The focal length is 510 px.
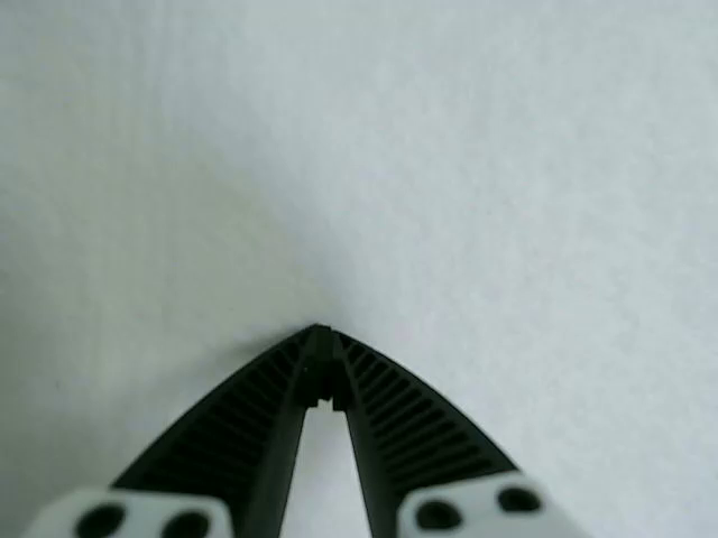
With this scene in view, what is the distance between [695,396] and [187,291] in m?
0.134

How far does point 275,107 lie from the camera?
4.60 inches

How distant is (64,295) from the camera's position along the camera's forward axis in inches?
4.82

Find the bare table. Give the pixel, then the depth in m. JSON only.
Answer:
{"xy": [472, 168], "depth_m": 0.122}

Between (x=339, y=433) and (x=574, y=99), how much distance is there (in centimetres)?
10.1

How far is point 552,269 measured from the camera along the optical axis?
0.415 feet

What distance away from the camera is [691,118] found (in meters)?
0.121

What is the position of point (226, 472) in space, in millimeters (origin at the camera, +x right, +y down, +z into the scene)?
(-22, 33, 84)

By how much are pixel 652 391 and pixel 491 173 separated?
0.072 metres

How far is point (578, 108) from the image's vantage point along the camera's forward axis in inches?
4.72

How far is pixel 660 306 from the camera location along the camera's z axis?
0.130 metres

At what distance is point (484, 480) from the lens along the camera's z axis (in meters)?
0.080

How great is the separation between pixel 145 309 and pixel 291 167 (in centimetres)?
5.0

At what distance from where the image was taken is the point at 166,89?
0.115m

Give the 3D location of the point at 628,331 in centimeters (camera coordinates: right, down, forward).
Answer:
(6.9, 1.5, 13.0)
